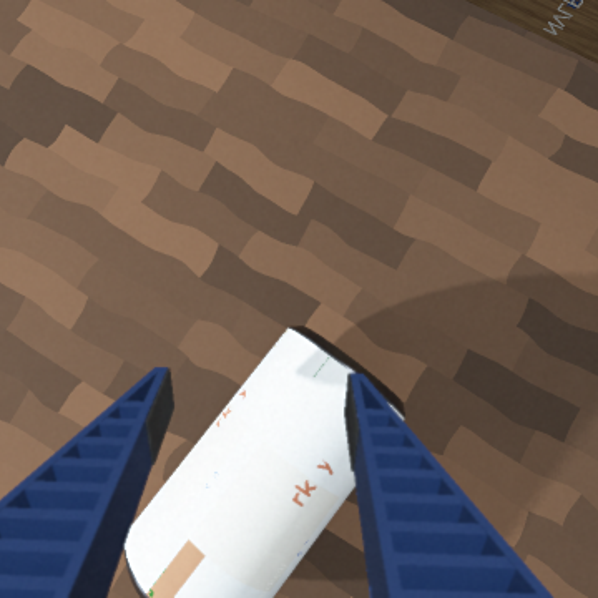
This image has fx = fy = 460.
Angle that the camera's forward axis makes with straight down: 9 degrees
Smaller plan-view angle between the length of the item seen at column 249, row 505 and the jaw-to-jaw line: 53 degrees
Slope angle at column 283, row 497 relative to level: 13 degrees
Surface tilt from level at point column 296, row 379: 29 degrees
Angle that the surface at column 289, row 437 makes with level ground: 7 degrees
